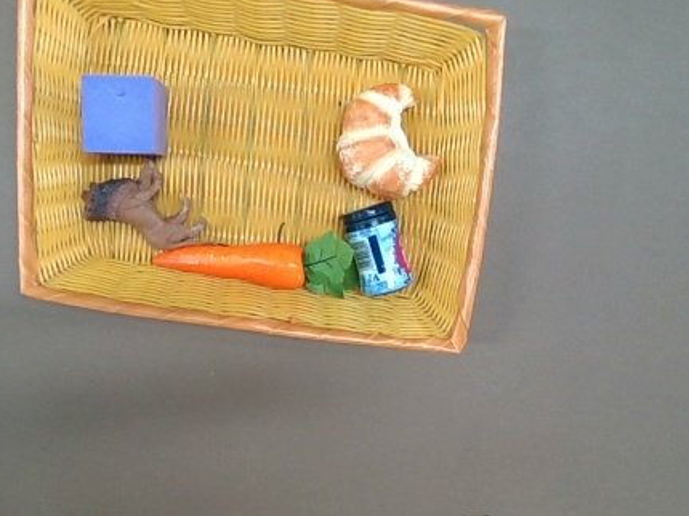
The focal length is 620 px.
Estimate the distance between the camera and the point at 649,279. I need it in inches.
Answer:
23.8
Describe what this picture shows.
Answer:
A yellow woven basket on a plain grey surface holds a purple block, a brown toy animal, a carrot, a croissant and a small blue container with a black lid.
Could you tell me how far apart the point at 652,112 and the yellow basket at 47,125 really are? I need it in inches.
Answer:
21.4
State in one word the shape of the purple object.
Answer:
Cube
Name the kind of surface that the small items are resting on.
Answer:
A woven wicker basket
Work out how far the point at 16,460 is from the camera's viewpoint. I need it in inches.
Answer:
23.3
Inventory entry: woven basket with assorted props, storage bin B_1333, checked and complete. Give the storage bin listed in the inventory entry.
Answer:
The storage bin listed is B_1333.
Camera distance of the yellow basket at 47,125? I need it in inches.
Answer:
20.7
